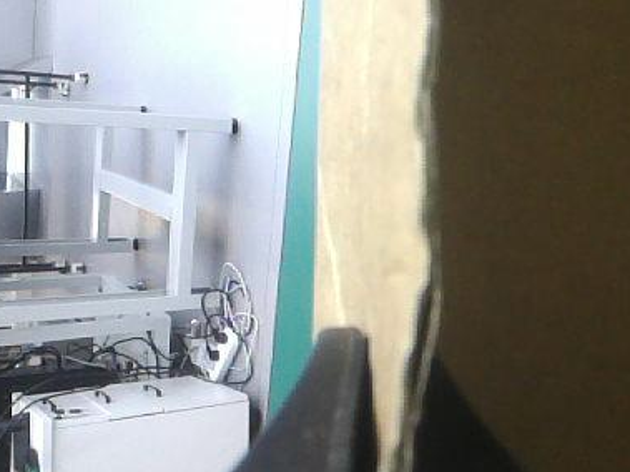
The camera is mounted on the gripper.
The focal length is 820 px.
(1) Taking 7 m as the threshold, is pixel <215, 403> beyond it from the camera?
Solution: No.
(2) the camera and pixel <235, 356> less than 2 m apart?
Solution: No.
(3) Length of the straight line joining pixel <215, 403> and pixel <93, 416>?
Solution: ~0.44 m
(4) Depth estimate for pixel <87, 258>, please.
Solution: Its depth is about 4.76 m.
(5) What's the camera depth reading for pixel <93, 416>?
Solution: It's about 2.98 m away.
(6) How far is pixel <195, 449> from where the picture was taken?
Solution: Close to 3.15 m.
